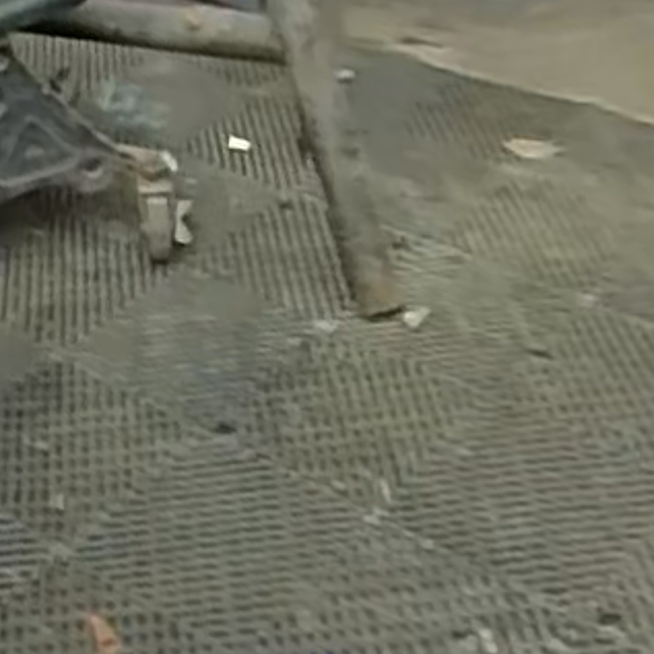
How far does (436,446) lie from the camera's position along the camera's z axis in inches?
49.53

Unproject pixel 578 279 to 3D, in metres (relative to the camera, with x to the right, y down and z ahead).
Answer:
(0.273, -0.051, 1.472)

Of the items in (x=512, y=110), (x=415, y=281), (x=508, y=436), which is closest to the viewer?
(x=508, y=436)

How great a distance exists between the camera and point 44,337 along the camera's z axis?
142.6 centimetres

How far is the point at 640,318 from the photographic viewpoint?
4.654 feet

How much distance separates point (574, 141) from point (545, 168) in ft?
0.215

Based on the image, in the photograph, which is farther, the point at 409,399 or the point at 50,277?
the point at 50,277

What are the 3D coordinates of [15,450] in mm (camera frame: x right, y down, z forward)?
(-302, 120, 1247)

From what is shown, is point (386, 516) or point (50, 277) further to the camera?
point (50, 277)

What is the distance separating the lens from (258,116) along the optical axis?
1.812 m

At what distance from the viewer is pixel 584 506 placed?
1.186m

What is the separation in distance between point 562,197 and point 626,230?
0.091 meters

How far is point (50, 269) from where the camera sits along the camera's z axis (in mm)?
1510

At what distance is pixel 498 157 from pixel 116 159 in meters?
0.496

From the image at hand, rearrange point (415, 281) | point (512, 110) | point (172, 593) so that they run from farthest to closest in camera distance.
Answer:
point (512, 110), point (415, 281), point (172, 593)

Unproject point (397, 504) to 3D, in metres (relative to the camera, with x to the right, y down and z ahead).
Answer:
(0.063, 0.162, 1.201)

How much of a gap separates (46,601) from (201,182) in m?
0.669

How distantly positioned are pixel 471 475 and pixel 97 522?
1.140 ft

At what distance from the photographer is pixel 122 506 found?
1.202 metres

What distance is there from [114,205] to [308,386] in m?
0.375

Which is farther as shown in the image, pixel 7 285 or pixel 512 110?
pixel 512 110

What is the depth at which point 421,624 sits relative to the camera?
1087mm

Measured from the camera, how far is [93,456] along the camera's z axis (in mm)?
1248
